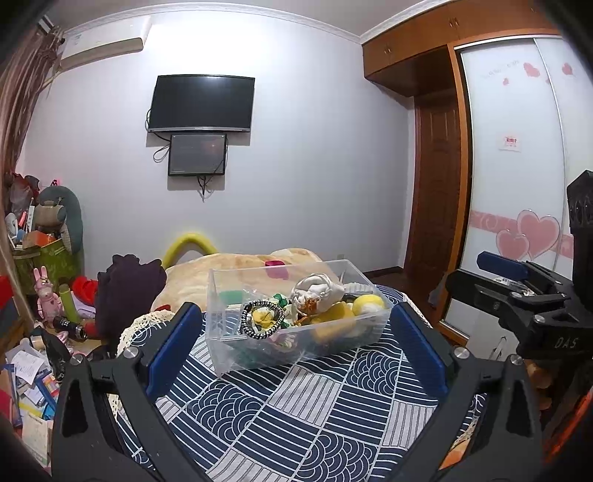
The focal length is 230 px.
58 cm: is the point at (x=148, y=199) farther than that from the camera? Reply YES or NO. YES
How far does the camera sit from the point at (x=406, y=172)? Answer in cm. 216.4
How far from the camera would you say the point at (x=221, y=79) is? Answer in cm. 122.7
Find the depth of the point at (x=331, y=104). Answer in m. 1.659
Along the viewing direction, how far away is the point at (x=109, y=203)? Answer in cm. 116.9
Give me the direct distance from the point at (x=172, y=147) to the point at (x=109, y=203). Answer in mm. 607
